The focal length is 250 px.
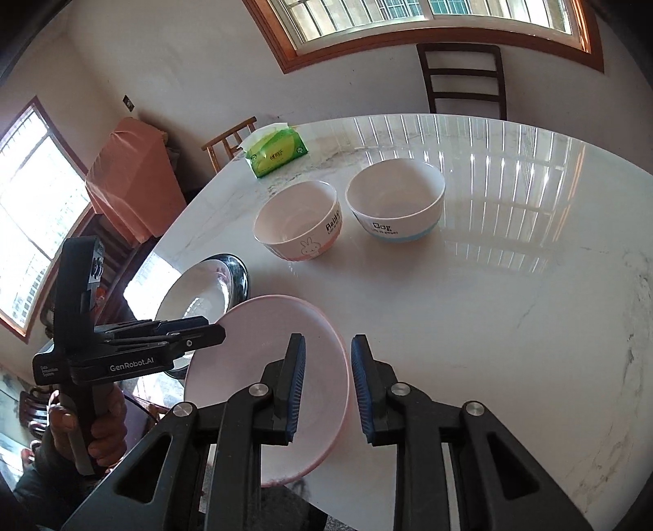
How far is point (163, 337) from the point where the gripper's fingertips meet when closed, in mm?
127

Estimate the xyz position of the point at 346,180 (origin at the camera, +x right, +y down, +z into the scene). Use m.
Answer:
(0.036, -0.163, 0.401)

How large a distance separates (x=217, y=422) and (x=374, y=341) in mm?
185

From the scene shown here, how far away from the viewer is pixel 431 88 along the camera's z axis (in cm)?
74.1

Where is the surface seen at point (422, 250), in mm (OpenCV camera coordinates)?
(110, -30, 269)

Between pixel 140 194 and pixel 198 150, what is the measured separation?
0.633m

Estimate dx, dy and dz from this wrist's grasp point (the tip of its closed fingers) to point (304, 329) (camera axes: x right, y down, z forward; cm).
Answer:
(-1.7, 0.4, 6.5)

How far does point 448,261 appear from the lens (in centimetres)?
24.9

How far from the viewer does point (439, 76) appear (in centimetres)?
68.7

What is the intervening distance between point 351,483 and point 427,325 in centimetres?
16.3

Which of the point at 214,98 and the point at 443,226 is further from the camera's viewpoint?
the point at 214,98

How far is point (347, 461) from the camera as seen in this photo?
17.7cm

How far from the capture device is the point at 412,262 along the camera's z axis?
0.871 ft

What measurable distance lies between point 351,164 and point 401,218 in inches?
9.97

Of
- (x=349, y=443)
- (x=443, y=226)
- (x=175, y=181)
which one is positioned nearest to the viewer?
(x=349, y=443)

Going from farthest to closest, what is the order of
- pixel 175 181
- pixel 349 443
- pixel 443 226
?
pixel 175 181
pixel 443 226
pixel 349 443

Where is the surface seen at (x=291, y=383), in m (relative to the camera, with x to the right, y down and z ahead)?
(-0.012, 0.038, 0.084)

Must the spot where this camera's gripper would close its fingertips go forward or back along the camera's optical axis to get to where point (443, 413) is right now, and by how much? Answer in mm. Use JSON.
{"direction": "back", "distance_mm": 61}

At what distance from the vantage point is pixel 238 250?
0.403 meters

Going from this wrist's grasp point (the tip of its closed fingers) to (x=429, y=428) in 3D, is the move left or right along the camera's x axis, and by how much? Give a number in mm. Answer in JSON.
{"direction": "right", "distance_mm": 29}

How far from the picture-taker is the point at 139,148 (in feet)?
4.977

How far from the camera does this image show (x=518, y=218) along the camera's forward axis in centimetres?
23.8

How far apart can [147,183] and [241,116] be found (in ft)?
3.483

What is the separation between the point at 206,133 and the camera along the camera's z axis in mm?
1576

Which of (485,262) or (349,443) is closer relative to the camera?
(349,443)

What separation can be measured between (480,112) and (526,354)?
1.048 metres

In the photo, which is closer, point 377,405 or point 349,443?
point 377,405
